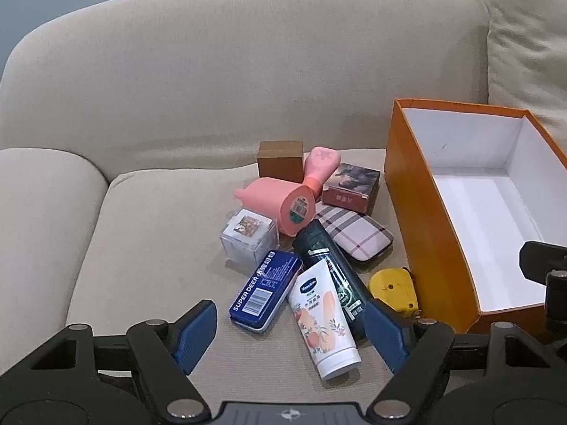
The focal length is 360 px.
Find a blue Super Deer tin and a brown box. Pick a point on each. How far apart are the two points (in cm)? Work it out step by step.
Blue Super Deer tin: at (265, 292), depth ≈ 34.2 cm
Brown box: at (281, 161), depth ≈ 42.5 cm
Difference in the image plane ≈ 14.3 cm
Depth difference = 42.5 − 34.2 = 8.3 cm
Distance = √(difference in the image plane² + depth difference²) = √(14.3² + 8.3²) = 16.5 cm
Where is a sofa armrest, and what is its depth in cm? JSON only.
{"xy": [6, 210], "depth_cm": 37.5}
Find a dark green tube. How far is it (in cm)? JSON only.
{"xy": [334, 267], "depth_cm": 34.6}
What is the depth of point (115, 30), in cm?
44.9
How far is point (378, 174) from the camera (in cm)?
44.9
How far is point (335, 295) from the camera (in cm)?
32.7
